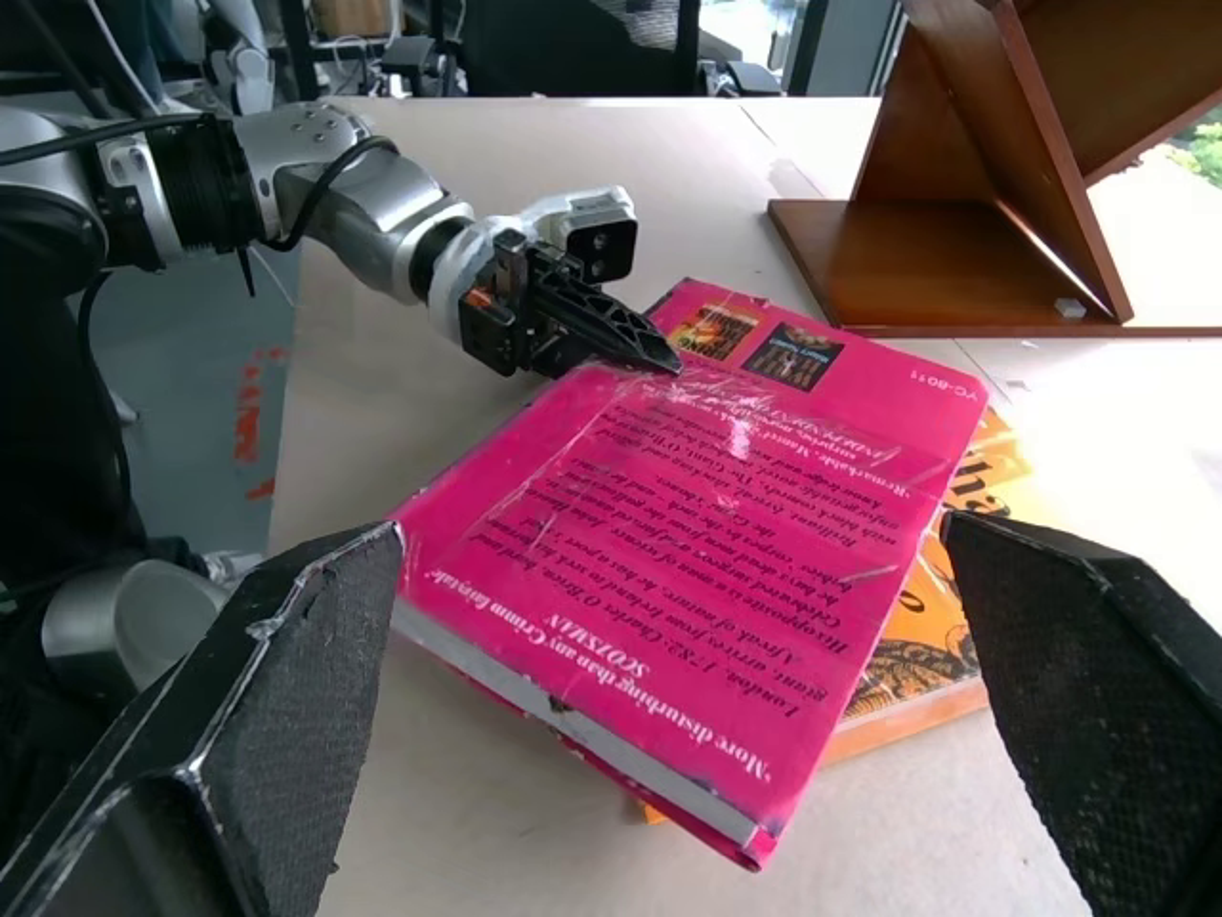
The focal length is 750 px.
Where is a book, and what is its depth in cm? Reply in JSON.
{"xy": [663, 564], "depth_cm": 23.5}
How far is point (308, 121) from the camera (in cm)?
35.9
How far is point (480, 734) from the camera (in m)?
0.24
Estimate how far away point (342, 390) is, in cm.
36.2
